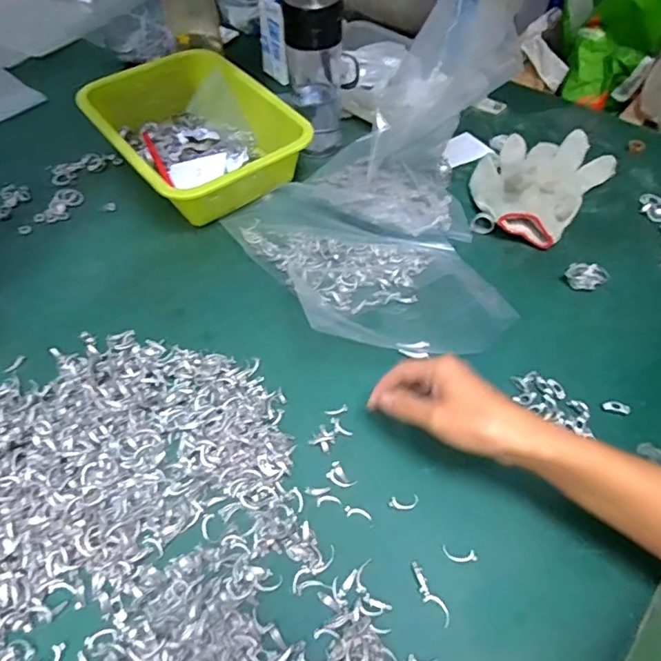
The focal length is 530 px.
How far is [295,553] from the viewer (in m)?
0.399

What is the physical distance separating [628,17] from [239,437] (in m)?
1.609

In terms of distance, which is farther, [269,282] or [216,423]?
[269,282]

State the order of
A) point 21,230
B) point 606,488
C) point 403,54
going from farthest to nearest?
point 403,54
point 21,230
point 606,488

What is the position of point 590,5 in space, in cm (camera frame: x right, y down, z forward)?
(72.1, -90.1, 147.9)

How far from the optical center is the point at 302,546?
0.402m

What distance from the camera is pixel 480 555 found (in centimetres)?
39.6

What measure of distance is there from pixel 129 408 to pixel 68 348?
10.2 cm

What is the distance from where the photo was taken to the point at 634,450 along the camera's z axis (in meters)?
0.446

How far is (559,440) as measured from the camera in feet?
1.145

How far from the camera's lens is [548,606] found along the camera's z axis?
378 millimetres

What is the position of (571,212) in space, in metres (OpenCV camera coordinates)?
(0.278, -0.135, 0.613)

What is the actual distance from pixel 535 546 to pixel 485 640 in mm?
78

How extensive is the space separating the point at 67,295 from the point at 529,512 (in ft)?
1.616

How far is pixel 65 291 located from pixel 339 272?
0.293 meters

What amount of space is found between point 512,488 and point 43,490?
369 millimetres

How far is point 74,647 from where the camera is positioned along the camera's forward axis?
365 mm

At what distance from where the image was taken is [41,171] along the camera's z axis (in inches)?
26.75

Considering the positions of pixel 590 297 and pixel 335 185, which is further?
pixel 335 185

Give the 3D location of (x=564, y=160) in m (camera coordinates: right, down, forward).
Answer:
(0.285, -0.207, 0.648)

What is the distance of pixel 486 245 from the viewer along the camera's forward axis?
0.591m

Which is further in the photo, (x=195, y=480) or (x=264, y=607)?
(x=195, y=480)

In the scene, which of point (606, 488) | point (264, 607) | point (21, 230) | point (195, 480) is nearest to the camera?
point (606, 488)
